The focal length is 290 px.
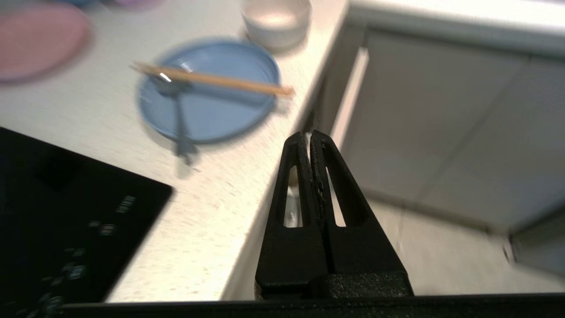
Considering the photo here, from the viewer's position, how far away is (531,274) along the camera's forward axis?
3.481ft

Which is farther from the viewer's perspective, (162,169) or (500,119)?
(500,119)

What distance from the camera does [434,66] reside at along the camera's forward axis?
60.5 cm

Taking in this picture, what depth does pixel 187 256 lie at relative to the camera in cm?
28.4

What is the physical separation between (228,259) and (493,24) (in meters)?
0.562

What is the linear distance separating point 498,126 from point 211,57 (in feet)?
2.205

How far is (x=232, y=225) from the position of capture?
11.79 inches

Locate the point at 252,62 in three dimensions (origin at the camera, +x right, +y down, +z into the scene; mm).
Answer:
(-45, -149, 421)

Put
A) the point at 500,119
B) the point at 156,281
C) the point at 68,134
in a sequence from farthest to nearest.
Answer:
the point at 500,119, the point at 68,134, the point at 156,281

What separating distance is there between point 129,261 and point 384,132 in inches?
28.27

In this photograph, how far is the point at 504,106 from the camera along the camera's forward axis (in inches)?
24.90

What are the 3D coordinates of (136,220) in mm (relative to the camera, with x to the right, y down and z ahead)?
(-154, 60, 301)

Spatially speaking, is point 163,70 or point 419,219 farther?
point 419,219

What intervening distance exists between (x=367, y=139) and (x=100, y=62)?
0.687 m

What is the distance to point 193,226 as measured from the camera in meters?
0.301

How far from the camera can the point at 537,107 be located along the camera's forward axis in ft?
1.996

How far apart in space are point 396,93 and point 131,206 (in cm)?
62.1

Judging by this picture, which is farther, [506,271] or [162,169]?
[506,271]

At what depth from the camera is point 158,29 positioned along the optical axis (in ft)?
1.660

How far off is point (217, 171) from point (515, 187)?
899mm

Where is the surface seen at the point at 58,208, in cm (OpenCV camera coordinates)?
(-24.7, 4.9, 31.2)

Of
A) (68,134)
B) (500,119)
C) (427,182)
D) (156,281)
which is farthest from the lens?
(427,182)

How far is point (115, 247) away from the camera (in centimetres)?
28.7
